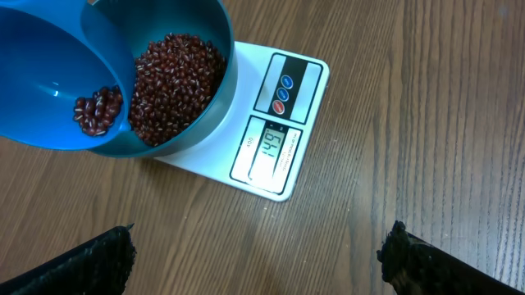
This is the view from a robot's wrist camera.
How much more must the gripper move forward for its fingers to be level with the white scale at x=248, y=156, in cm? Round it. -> approximately 16 centimeters
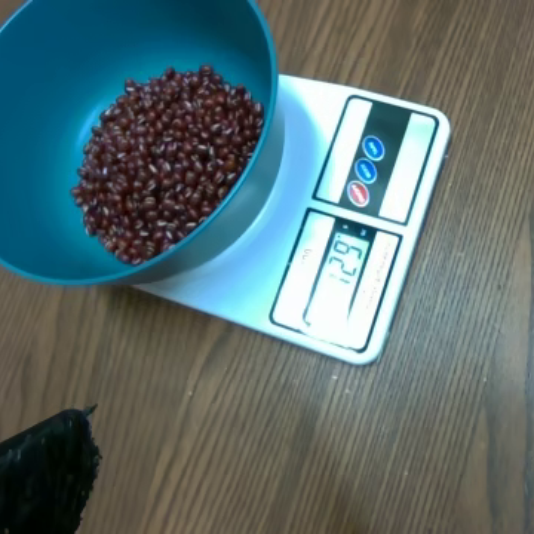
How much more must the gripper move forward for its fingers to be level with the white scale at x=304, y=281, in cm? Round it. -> approximately 16 centimeters
